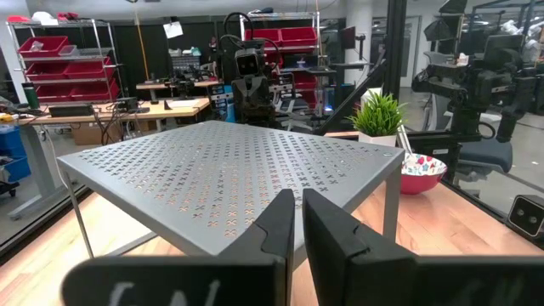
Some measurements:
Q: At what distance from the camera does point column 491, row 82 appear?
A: The depth is 0.75 meters.
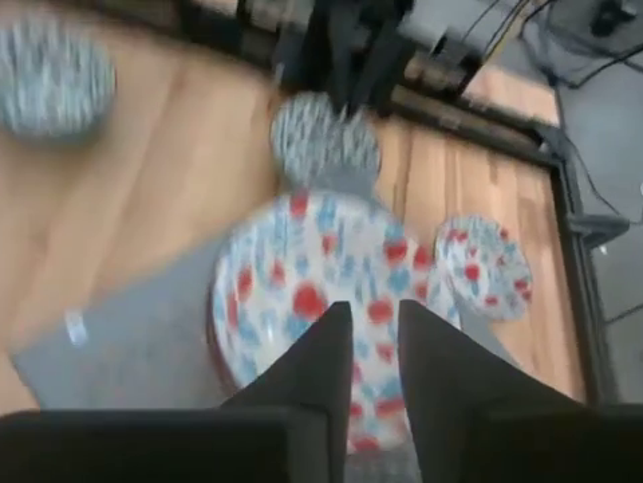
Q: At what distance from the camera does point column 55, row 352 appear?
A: The depth is 0.21 meters.
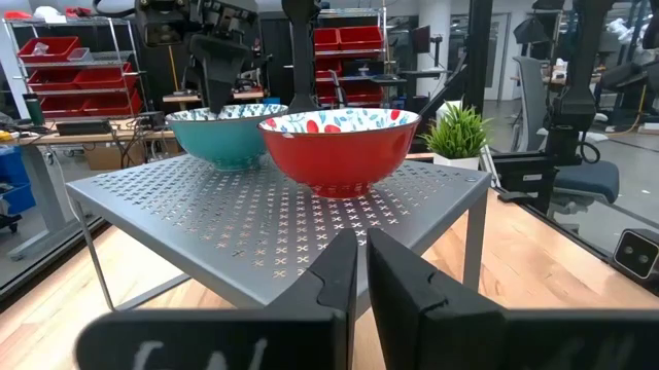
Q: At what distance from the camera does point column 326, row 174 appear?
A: The depth is 0.20 meters.
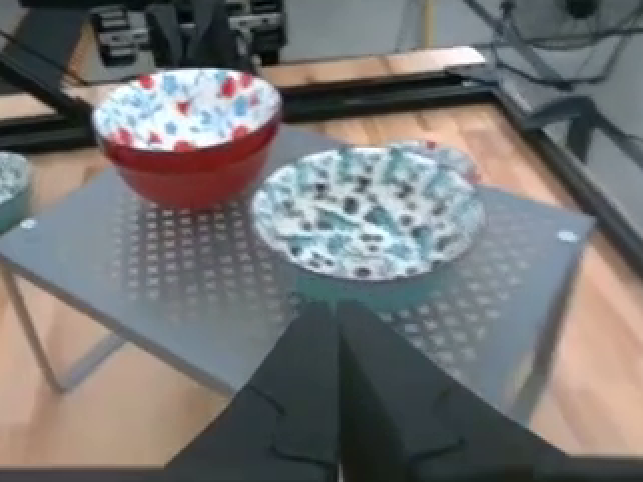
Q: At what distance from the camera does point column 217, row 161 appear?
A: The depth is 0.38 meters.
